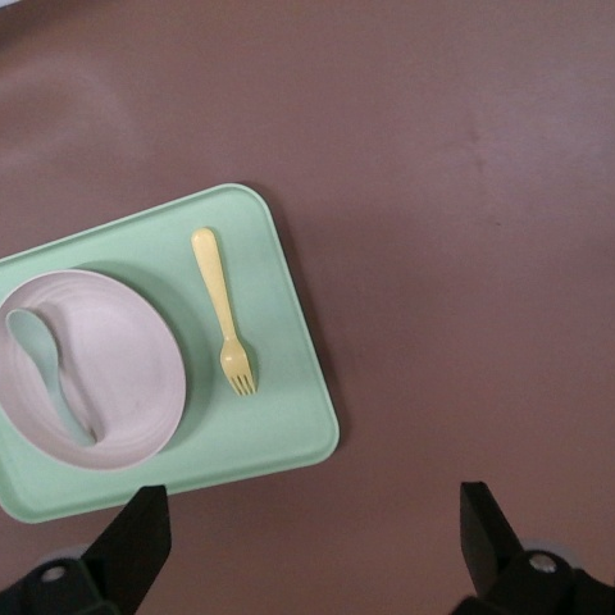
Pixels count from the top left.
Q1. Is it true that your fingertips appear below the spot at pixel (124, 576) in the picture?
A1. No

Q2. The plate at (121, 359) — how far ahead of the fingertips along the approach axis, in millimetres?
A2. 311 millimetres

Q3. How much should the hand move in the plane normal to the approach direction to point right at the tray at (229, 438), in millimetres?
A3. Left by 101 millimetres, then down by 102 millimetres

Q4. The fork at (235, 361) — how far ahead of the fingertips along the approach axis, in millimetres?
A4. 295 millimetres

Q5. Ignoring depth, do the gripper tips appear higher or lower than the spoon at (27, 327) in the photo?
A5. Lower

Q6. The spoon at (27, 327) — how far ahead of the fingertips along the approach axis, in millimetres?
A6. 301 millimetres

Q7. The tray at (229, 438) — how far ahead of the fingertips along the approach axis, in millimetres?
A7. 309 millimetres

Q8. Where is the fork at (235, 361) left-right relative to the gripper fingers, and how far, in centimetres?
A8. Left by 9.1 centimetres

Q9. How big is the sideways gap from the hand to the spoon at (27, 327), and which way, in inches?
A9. Left by 11.2 inches

